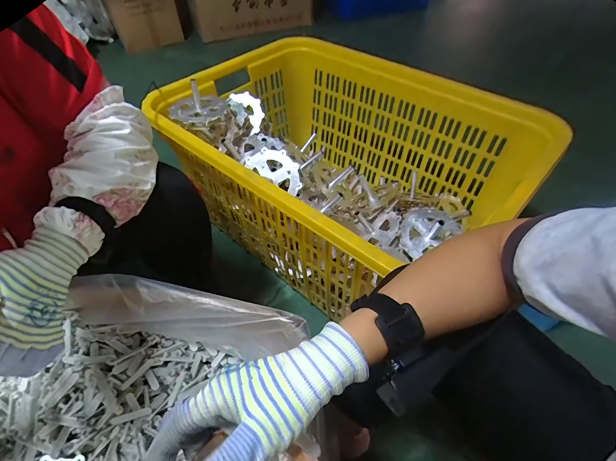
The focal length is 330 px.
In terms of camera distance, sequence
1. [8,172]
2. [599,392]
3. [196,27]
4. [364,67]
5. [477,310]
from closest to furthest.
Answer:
[477,310], [599,392], [8,172], [364,67], [196,27]

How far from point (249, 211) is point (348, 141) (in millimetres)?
461

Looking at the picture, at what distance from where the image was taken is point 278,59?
981 mm

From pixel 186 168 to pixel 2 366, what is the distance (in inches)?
23.76

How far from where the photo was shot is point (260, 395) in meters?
0.232

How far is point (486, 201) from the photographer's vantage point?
85.8 centimetres

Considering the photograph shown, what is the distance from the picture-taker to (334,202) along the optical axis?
0.701 meters

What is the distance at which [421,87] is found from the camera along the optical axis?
79.1 centimetres

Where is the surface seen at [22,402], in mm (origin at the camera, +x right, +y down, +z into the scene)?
(-407, 246, 456)

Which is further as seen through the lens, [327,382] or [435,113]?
[435,113]

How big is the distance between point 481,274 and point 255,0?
1.928 metres

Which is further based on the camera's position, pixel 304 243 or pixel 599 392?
pixel 304 243

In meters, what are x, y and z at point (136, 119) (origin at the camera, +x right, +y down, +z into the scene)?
(-0.255, -0.165, 0.492)

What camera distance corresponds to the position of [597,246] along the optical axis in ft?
0.758

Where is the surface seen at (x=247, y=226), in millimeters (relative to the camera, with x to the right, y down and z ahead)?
(-148, -10, 805)

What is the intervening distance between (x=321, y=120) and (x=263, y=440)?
0.982 meters

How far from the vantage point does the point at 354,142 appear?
1.028 meters

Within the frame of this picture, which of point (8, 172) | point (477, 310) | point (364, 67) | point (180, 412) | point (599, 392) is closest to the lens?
point (180, 412)

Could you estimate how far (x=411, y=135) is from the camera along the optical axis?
881mm

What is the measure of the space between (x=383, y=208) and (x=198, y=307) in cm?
45.0

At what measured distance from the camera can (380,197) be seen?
30.65 inches

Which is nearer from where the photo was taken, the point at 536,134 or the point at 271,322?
the point at 271,322

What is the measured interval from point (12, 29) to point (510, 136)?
84.1 cm
